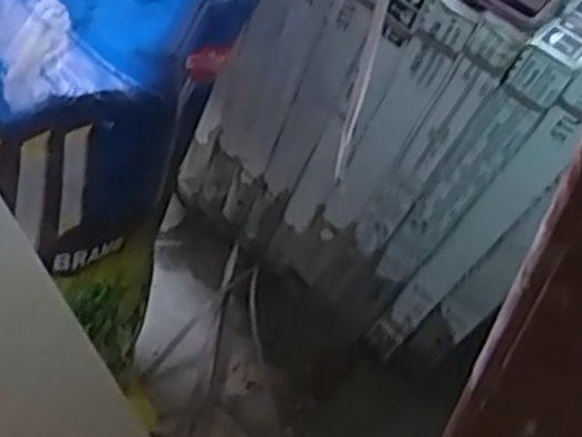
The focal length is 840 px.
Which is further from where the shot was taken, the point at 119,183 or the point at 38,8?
the point at 119,183

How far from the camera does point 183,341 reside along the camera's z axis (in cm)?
110.7

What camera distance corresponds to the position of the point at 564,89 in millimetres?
626

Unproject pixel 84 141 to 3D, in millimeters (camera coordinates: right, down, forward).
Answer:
(-200, -75, 800)

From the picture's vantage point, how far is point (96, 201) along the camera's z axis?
0.832 meters

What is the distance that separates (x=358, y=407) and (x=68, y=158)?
0.490 metres

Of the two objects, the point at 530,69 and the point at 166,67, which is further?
the point at 166,67

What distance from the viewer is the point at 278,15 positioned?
31.72 inches

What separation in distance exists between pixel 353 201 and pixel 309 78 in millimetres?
166

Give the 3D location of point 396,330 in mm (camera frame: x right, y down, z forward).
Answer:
(122, 130, 1005)

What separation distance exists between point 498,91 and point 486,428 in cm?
25.6

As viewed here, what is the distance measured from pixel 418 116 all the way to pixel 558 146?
0.444ft

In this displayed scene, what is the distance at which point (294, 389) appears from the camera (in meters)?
1.083

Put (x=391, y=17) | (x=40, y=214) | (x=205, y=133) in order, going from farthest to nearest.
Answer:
(x=205, y=133), (x=40, y=214), (x=391, y=17)

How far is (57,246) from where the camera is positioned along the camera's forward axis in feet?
2.692

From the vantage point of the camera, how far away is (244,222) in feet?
3.690

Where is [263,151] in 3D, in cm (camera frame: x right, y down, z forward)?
(-3.2, -7.7, 95.4)

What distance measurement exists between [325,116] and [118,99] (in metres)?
0.206

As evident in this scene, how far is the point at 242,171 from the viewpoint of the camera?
1028mm

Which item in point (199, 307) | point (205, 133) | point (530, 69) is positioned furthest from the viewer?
point (199, 307)

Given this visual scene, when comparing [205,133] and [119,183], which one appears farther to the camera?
[205,133]

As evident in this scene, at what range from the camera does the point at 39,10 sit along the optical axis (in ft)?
2.354

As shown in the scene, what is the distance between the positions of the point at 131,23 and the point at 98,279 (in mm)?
284
